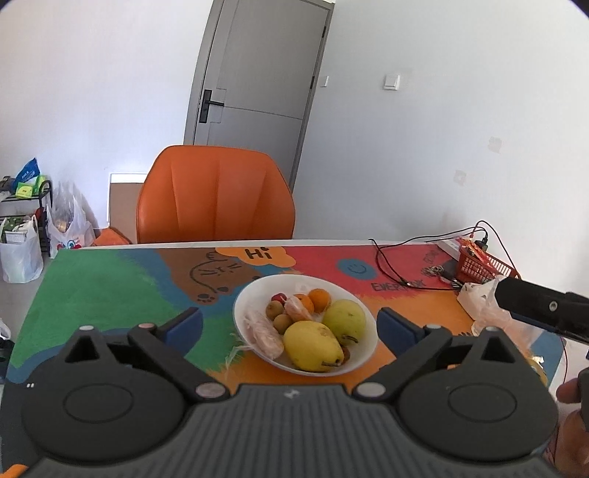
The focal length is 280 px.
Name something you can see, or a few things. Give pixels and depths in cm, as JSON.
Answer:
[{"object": "yellow pear", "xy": [311, 346], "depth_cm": 28.6}]

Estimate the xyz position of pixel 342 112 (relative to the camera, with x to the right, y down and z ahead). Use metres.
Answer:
(0.315, -0.824, 1.532)

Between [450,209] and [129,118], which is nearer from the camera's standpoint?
[450,209]

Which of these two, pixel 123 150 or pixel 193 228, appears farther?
pixel 123 150

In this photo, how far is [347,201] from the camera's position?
1528mm

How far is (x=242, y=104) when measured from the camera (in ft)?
5.532

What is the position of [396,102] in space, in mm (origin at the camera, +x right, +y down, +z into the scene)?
(514, -696, 1133)

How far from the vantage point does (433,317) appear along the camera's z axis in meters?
0.478

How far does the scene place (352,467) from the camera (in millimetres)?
34

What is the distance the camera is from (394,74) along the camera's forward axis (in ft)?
3.648

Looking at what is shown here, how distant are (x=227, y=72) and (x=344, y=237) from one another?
1326mm

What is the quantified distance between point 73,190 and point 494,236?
234.7cm

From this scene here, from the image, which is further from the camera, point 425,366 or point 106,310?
point 106,310

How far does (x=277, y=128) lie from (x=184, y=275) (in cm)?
169.6

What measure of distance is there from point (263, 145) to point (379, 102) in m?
0.940

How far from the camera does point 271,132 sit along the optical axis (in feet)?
6.146

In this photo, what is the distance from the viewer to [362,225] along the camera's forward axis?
1.417m

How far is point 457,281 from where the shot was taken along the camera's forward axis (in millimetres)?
641
